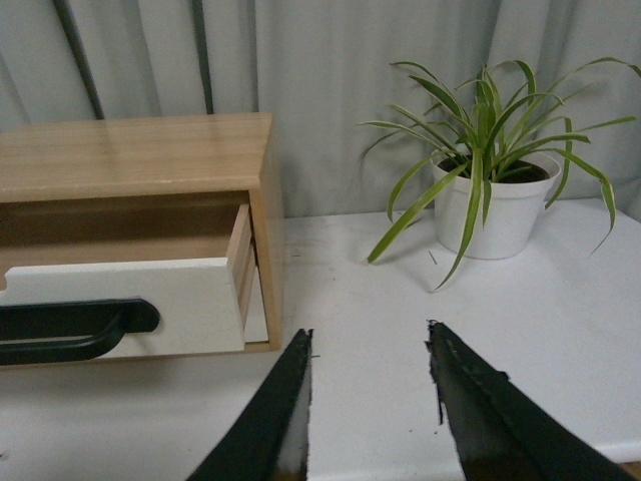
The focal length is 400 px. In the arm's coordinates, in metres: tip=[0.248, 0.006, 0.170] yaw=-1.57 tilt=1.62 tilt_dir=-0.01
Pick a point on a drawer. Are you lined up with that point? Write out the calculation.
Drawer: pixel (191, 302)
Going straight down, the gripper lands: below the picture
Error right in the picture ≈ -0.094 m
Error up in the picture ≈ 0.134 m
Picture right, in the arm's axes = (cos(yaw), sin(yaw)) = (cos(-1.57), sin(-1.57)) = (0.001, -1.000)
Picture up, in the arm's axes = (-sin(yaw), cos(yaw)) = (1.000, 0.001)
Move = error right × picture right + error up × picture up = -0.094 × (0.001, -1.000) + 0.134 × (1.000, 0.001) = (0.134, 0.094) m
Goal = tip + move = (0.248, 0.006) + (0.134, 0.094) = (0.382, 0.100) m
Length of the move = √(0.134² + 0.094²) = 0.164 m
Lined up (within 0.02 m)? 0.164 ≥ 0.02, so no
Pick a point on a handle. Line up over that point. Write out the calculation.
Handle: pixel (81, 325)
Going straight down, the gripper lands: below the picture
Error right in the picture ≈ -0.168 m
Error up in the picture ≈ 0.128 m
Picture right, in the arm's axes = (cos(yaw), sin(yaw)) = (cos(-1.57), sin(-1.57)) = (0.001, -1.000)
Picture up, in the arm's axes = (-sin(yaw), cos(yaw)) = (1.000, 0.001)
Move = error right × picture right + error up × picture up = -0.168 × (0.001, -1.000) + 0.128 × (1.000, 0.001) = (0.128, 0.168) m
Goal = tip + move = (0.248, 0.006) + (0.128, 0.168) = (0.376, 0.174) m
Length of the move = √(0.128² + 0.168²) = 0.211 m
Lined up already (within 0.02 m)? 0.211 ≥ 0.02, so no
